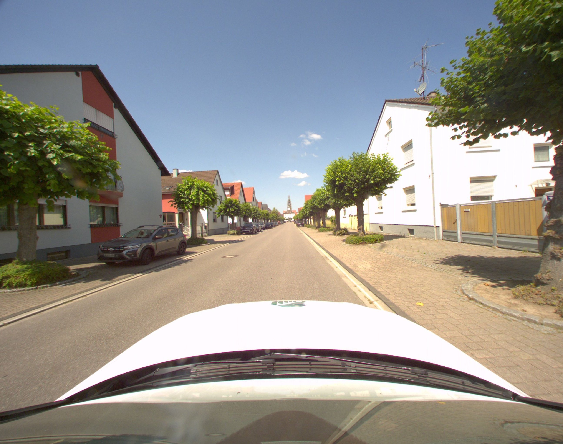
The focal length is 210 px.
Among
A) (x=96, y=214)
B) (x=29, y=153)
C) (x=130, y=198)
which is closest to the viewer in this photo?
(x=29, y=153)

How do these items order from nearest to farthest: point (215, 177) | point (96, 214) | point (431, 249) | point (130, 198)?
point (431, 249)
point (96, 214)
point (130, 198)
point (215, 177)

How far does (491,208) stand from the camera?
7.76 meters

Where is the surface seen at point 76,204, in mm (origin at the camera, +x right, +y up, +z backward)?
(-10508, 802, -10591)

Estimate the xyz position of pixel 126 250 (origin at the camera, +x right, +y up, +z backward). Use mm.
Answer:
(-6018, -1109, -7955)

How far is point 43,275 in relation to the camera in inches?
229

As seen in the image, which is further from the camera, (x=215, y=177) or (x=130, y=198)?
(x=215, y=177)

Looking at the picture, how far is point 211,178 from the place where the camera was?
3017cm

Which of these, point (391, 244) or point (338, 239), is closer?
point (391, 244)

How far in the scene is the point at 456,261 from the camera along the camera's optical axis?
6095 mm

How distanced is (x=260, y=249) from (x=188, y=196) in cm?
771

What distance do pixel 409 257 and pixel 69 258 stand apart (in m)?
14.8

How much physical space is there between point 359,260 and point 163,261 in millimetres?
8209

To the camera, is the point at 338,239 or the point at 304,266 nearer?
the point at 304,266

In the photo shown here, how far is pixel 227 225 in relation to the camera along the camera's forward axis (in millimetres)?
35143

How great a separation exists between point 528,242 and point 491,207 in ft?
5.29

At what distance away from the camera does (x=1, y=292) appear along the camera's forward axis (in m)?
5.14

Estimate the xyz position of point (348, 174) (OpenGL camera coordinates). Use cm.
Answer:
(341, 247, -1146)

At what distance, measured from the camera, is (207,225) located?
27.2 m

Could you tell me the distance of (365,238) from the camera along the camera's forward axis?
440 inches

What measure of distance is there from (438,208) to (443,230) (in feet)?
3.52

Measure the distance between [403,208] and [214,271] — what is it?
41.0ft

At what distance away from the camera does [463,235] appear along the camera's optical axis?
9091 millimetres
